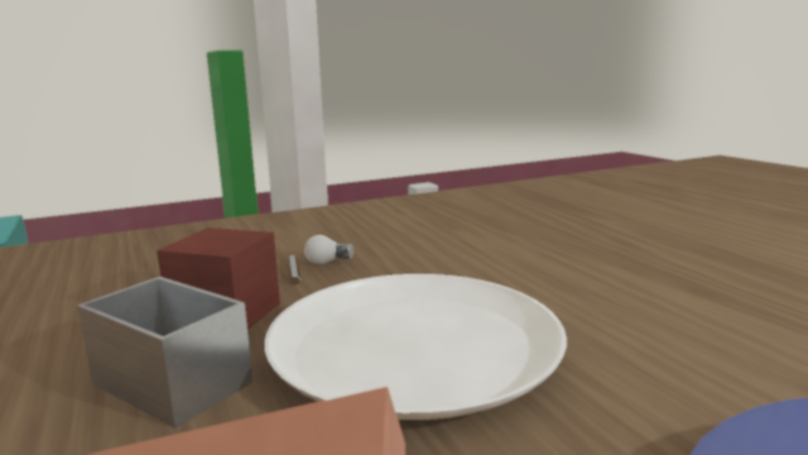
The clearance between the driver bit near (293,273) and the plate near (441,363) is 5.4 centimeters.
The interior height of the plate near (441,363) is 1.2 centimeters.
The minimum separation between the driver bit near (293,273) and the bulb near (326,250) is 0.8 centimeters.
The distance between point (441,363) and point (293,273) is 16.1 centimeters.
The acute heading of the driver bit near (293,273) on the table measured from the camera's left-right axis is 77 deg.
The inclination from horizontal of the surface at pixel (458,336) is 0 deg.
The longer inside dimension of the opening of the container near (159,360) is 6.4 centimeters.
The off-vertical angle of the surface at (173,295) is 0 deg.
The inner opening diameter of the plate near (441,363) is 15.3 centimeters.
